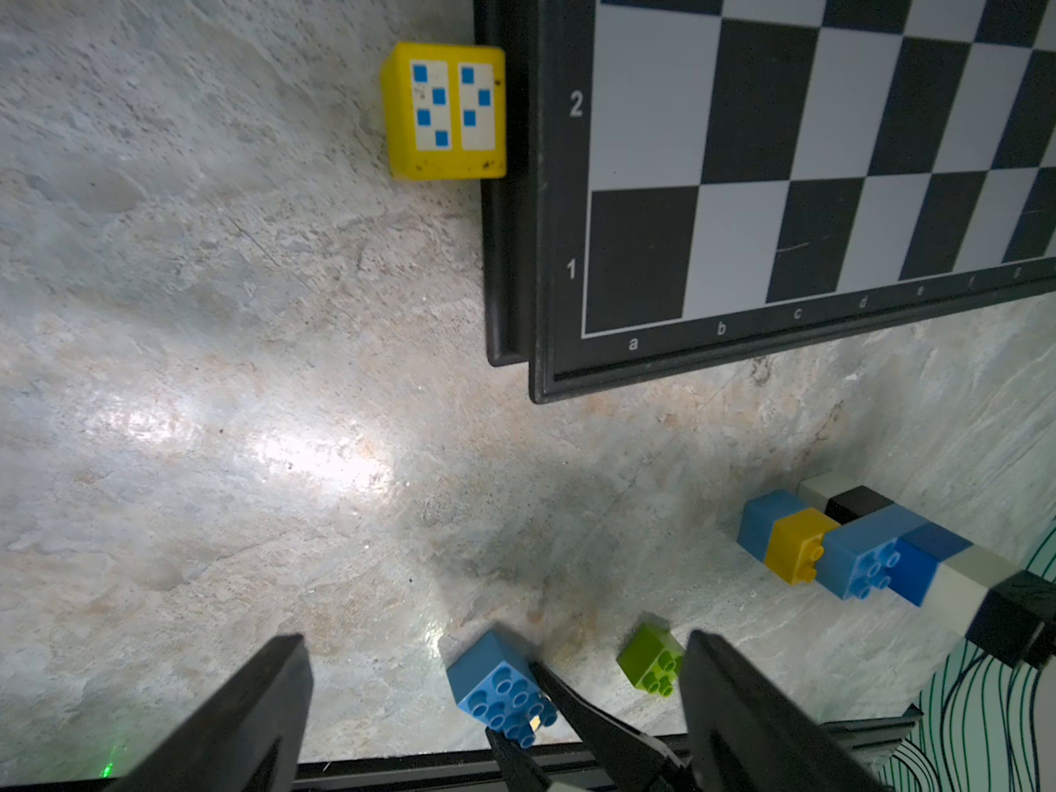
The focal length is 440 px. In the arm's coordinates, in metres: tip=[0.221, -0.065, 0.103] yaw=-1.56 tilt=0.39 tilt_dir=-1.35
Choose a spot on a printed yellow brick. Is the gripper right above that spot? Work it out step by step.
Printed yellow brick: at (793, 554)
Spot straight below the gripper: (403, 447)
Error right in the picture ≈ 0.213 m
Error up in the picture ≈ -0.092 m
Picture right, in the arm's axes = (cos(yaw), sin(yaw)) = (cos(-1.56), sin(-1.56)) = (0.011, -1.000)
Picture up, in the arm's axes = (-sin(yaw), cos(yaw)) = (1.000, 0.011)
Move = error right × picture right + error up × picture up = 0.213 × (0.011, -1.000) + (-0.092) × (1.000, 0.011) = (-0.090, -0.214) m
Target = tip + move = (0.221, -0.065) + (-0.090, -0.214) = (0.131, -0.279) m
Distance to move = √((-0.090)² + (-0.214)²) = 0.232 m
Lined up (within 0.02 m)? 0.232 ≥ 0.02, so no
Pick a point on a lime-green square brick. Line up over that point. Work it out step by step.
Lime-green square brick: at (653, 655)
Spot straight below the gripper: (403, 447)
Error right in the picture ≈ 0.138 m
Error up in the picture ≈ -0.157 m
Picture right, in the arm's axes = (cos(yaw), sin(yaw)) = (cos(-1.56), sin(-1.56)) = (0.011, -1.000)
Picture up, in the arm's axes = (-sin(yaw), cos(yaw)) = (1.000, 0.011)
Move = error right × picture right + error up × picture up = 0.138 × (0.011, -1.000) + (-0.157) × (1.000, 0.011) = (-0.155, -0.140) m
Target = tip + move = (0.221, -0.065) + (-0.155, -0.140) = (0.066, -0.205) m
Distance to move = √((-0.155)² + (-0.140)²) = 0.209 m
Lined up before moving (within 0.02 m)? 0.209 ≥ 0.02, so no
